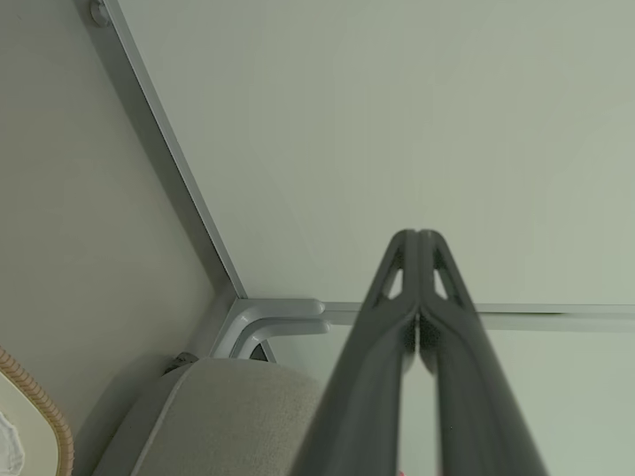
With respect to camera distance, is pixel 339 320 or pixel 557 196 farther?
pixel 339 320

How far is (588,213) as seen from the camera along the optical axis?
2.078 feet

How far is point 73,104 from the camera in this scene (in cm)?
68.8

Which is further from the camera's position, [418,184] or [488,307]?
[488,307]

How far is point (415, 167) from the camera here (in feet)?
2.189

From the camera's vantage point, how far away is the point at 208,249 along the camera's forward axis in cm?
94.6

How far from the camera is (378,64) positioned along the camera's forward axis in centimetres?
58.9

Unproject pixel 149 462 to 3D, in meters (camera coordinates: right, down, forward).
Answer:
(-0.237, 0.320, 0.644)

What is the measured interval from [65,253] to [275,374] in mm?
358

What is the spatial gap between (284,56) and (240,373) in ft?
1.674

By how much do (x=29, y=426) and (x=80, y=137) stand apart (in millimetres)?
418

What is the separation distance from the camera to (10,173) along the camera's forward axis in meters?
0.593

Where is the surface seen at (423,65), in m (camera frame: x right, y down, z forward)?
(0.145, -0.237, 0.575)

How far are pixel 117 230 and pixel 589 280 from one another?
818mm

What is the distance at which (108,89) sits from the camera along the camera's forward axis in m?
0.752

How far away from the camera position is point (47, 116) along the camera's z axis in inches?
25.46

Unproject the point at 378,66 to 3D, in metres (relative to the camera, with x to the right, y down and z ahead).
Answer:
(0.085, -0.238, 0.592)

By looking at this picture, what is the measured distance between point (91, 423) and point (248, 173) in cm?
43.9

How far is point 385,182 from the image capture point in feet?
2.277

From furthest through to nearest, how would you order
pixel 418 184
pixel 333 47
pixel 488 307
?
1. pixel 488 307
2. pixel 418 184
3. pixel 333 47

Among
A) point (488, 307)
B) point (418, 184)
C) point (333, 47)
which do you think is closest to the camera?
point (333, 47)

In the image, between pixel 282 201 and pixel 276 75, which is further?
pixel 282 201

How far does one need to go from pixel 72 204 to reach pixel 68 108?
0.453 feet
